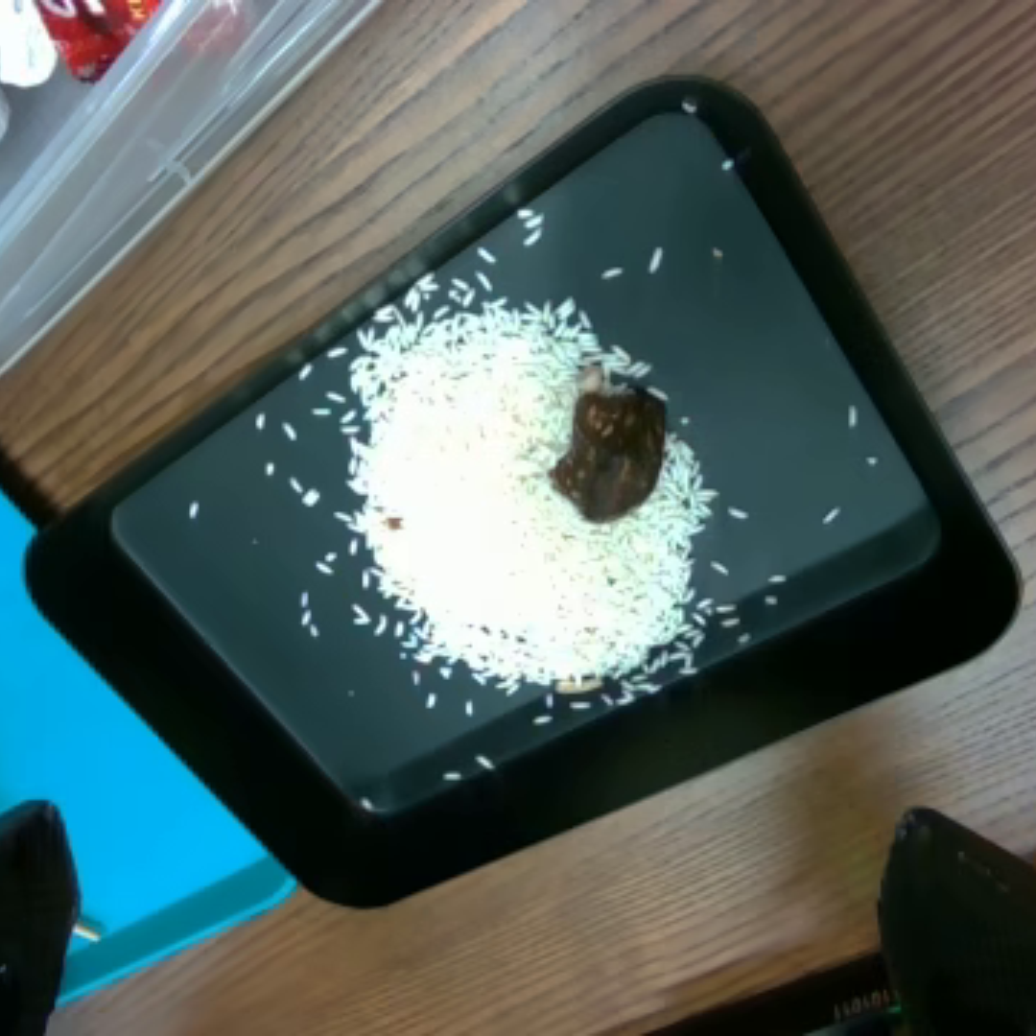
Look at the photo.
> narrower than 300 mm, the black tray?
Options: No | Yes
Yes
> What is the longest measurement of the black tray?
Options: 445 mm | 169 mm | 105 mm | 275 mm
275 mm
